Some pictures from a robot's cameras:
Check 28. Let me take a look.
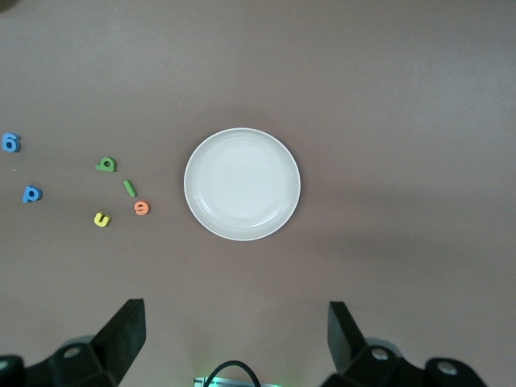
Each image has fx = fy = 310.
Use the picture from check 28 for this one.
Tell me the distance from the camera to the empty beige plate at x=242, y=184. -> Close to 55.3 centimetres.
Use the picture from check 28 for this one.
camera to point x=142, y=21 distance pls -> It's 49.5 centimetres away.
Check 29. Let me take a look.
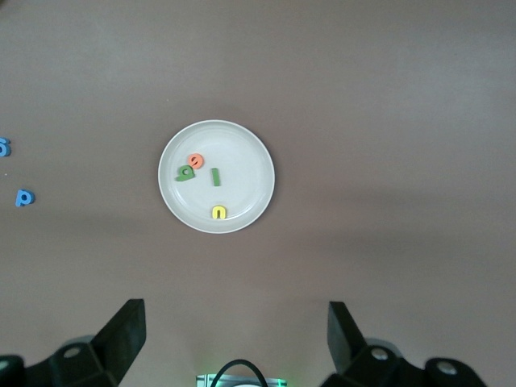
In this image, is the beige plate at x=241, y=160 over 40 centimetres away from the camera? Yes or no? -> yes
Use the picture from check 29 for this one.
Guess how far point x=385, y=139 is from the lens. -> Roughly 54.1 centimetres from the viewpoint.
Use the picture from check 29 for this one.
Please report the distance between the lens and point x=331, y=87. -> Approximately 52.1 centimetres.
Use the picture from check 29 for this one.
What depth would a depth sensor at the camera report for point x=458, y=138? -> Looks like 54.0 centimetres.
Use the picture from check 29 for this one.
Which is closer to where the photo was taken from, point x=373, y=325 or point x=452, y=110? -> The closer one is point x=452, y=110.
